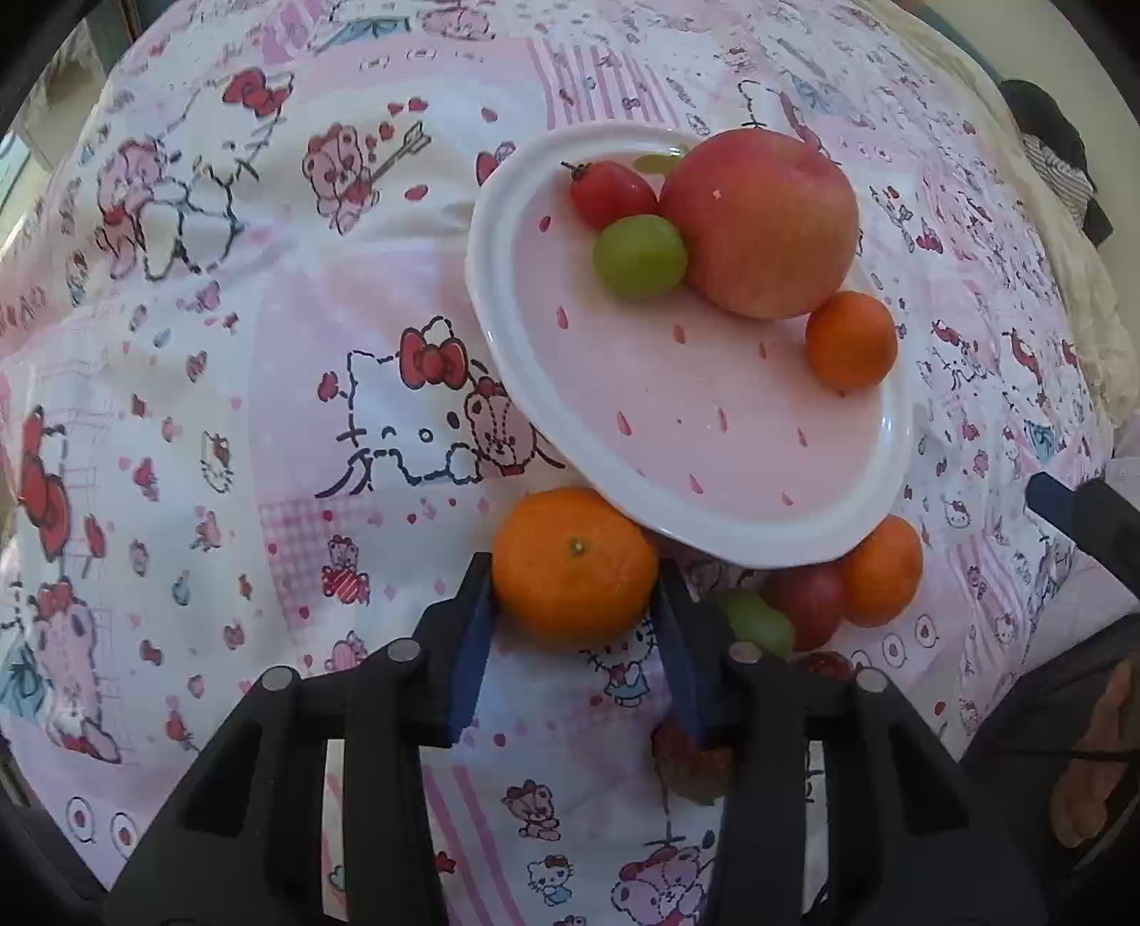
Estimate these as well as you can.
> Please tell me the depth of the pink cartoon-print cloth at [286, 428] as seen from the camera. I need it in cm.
About 10.6 centimetres.
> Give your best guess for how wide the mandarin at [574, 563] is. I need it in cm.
Roughly 4.2 centimetres.
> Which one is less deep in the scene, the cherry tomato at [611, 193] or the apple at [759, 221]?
It looks like the apple is nearer.
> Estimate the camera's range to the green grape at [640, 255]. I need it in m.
Close to 0.136 metres.
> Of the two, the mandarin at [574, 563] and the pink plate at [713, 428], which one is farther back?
It's the pink plate.
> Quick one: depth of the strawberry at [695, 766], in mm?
The camera is 99 millimetres from the strawberry at [695, 766].
